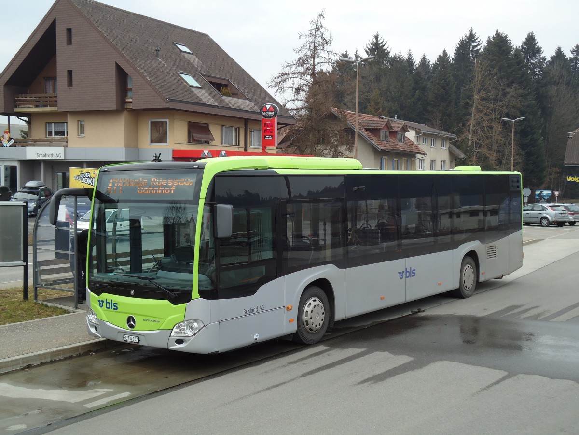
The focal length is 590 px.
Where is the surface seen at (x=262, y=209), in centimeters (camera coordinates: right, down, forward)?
(-37, -12, 830)

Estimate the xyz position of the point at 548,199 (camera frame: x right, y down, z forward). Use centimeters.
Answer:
(3156, -220, 7238)

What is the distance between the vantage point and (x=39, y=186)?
132ft

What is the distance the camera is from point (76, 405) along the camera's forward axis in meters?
6.51

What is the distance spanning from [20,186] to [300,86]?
71.1ft

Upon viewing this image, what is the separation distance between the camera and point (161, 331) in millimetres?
7562

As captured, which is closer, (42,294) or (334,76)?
(42,294)

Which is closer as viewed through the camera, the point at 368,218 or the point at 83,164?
the point at 368,218

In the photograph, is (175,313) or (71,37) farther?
(71,37)

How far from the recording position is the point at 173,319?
7.48m

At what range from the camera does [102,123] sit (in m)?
38.2

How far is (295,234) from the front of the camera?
8828mm

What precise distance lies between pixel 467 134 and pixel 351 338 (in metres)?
64.2

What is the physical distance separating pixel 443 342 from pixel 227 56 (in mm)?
39810

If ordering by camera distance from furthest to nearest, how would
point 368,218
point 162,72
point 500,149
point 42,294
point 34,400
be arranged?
point 500,149, point 162,72, point 42,294, point 368,218, point 34,400

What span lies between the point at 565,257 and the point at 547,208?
23.5m

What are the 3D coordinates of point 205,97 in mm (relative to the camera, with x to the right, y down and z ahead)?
(-5344, -7610, 37750)

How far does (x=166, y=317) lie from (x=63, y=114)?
37668 mm

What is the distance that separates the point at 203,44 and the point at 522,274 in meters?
33.6

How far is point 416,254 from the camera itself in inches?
461

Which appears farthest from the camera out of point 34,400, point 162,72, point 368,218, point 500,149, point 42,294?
point 500,149

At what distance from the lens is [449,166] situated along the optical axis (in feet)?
239

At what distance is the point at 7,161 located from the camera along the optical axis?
43312mm
